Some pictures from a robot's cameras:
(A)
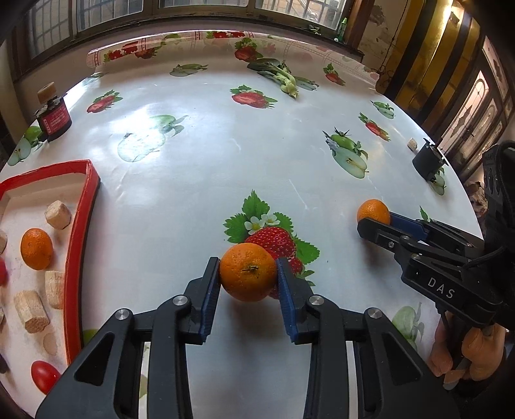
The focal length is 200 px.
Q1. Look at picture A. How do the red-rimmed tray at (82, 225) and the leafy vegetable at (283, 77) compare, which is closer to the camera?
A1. The red-rimmed tray.

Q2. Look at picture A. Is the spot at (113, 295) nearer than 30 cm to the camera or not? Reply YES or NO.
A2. YES.

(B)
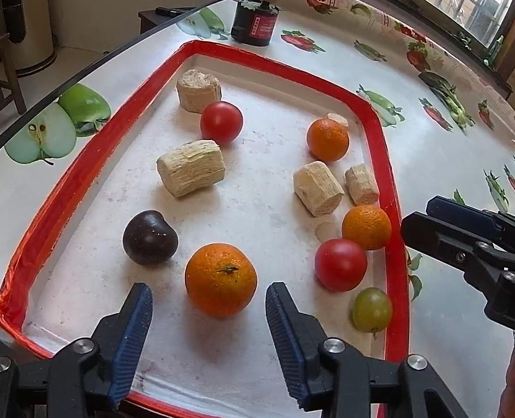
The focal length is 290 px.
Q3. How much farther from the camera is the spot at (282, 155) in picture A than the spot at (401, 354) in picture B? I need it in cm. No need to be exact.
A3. 8 cm.

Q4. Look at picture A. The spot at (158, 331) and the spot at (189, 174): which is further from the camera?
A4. The spot at (189, 174).

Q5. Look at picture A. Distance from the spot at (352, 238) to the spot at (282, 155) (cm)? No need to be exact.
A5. Roughly 12 cm.

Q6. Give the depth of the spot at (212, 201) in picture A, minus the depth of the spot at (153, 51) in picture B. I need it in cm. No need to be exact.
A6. -9 cm.

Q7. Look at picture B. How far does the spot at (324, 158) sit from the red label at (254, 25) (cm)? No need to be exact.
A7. Roughly 24 cm.

